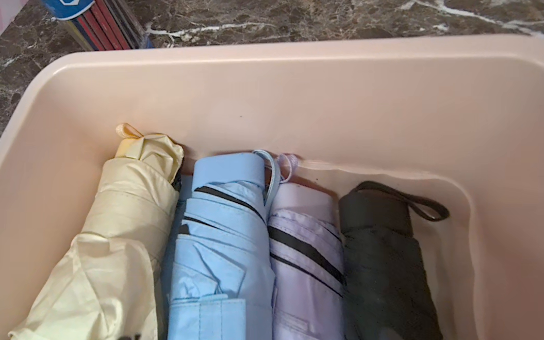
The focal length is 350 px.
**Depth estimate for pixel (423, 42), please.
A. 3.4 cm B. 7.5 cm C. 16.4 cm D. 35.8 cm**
C.

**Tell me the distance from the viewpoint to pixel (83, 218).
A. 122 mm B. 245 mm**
B.

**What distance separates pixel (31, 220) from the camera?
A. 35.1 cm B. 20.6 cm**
B.

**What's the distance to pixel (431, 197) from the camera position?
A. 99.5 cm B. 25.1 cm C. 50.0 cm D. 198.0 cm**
B.

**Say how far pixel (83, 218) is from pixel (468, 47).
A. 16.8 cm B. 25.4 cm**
B.

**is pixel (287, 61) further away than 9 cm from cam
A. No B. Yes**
B.

